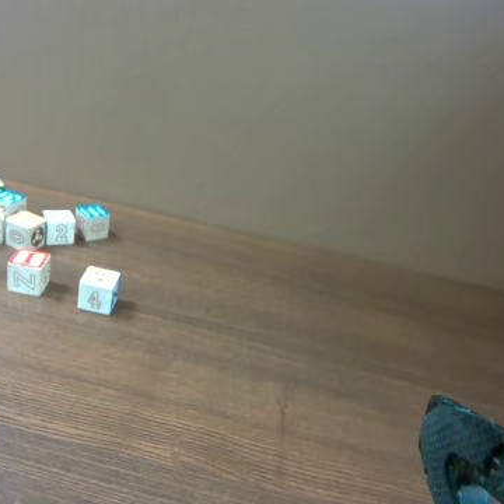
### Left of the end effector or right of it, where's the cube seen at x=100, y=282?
Confirmed: left.

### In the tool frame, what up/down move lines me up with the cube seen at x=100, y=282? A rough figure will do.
Shift 5 inches down.

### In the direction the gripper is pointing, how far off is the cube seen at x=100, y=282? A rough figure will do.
That'd be 11 inches.

